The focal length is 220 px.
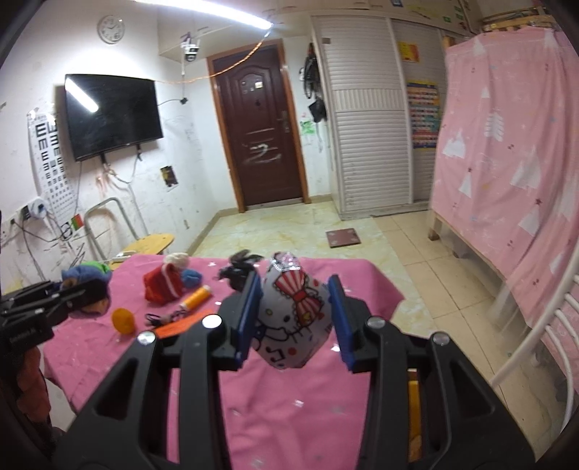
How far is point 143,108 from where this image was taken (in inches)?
49.03

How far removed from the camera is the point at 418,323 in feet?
3.161

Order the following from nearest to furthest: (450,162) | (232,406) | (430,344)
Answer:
(430,344) < (232,406) < (450,162)

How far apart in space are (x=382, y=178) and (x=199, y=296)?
200.0 centimetres

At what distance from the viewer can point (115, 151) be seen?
3.522 feet

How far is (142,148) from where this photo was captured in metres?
1.381

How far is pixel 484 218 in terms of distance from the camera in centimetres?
90.6

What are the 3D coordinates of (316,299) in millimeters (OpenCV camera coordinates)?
(11, 34, 103)

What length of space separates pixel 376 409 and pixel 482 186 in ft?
4.558

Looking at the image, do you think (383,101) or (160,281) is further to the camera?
(383,101)

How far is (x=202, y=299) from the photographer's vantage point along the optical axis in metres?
0.310

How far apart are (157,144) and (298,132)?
4.921 ft

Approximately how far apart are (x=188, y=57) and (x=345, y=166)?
5.873 ft

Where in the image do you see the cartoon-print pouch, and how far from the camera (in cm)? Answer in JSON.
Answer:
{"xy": [295, 318], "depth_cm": 9.8}

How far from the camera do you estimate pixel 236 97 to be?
224.0 centimetres

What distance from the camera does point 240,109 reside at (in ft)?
7.561

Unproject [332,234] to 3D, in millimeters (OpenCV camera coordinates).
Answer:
(343, 53, 1951)

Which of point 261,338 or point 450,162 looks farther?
point 450,162
